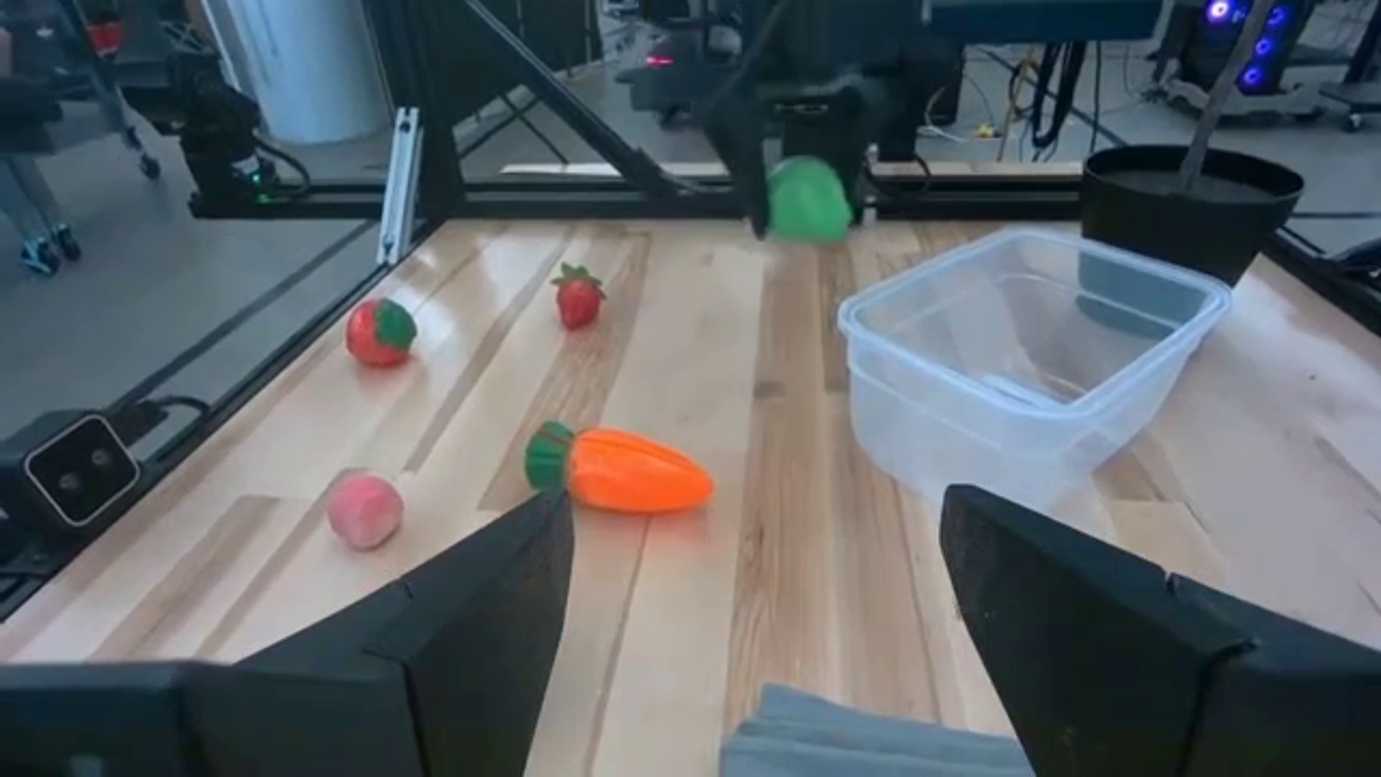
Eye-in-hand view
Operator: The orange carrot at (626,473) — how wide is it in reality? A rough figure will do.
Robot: approximately 4 cm
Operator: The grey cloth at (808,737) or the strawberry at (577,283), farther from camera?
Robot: the strawberry
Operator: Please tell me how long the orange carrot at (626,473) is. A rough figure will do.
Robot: approximately 9 cm
